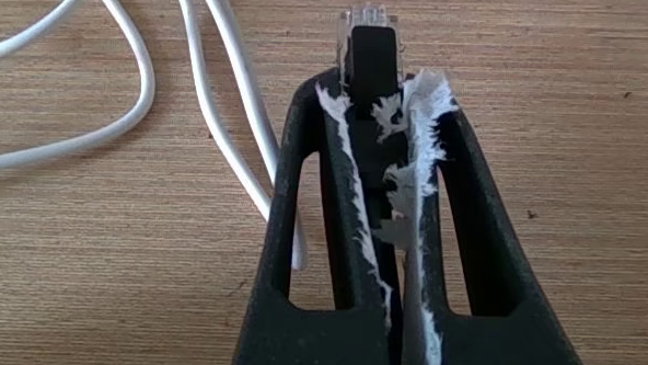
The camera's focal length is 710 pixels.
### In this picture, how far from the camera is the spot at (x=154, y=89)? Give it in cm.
16.0

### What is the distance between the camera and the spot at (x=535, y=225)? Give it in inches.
6.0

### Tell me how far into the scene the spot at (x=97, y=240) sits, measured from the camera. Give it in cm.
14.5

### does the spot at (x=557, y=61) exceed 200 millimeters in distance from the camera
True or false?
false

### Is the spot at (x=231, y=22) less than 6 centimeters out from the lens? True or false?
false

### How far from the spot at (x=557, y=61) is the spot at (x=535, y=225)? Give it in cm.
4.2

